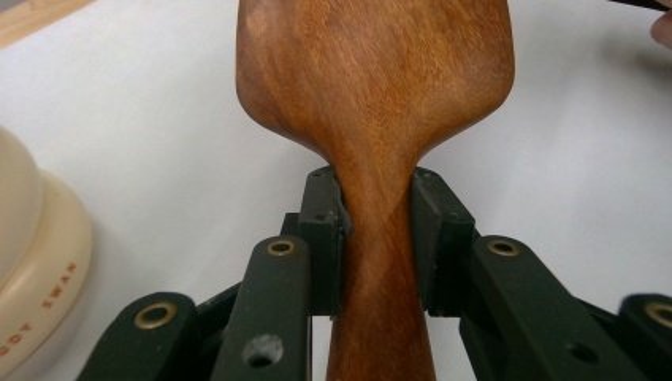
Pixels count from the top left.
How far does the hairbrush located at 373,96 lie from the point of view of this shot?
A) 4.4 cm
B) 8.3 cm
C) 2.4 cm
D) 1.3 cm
B

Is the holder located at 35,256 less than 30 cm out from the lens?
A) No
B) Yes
B

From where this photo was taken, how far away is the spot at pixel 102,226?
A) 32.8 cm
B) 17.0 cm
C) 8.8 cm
B

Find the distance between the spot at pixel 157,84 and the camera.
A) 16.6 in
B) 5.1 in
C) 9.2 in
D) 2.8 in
C

